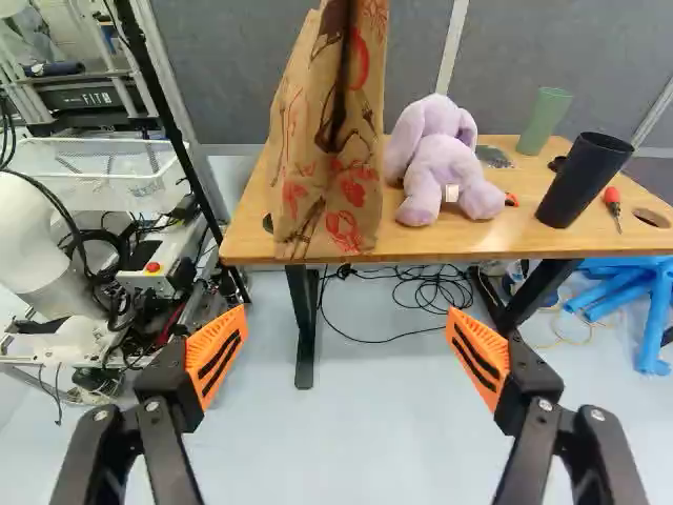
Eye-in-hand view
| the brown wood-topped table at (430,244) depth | 48.2 centimetres. |
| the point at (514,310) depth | 102.1 centimetres. |
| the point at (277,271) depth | 135.8 centimetres. |
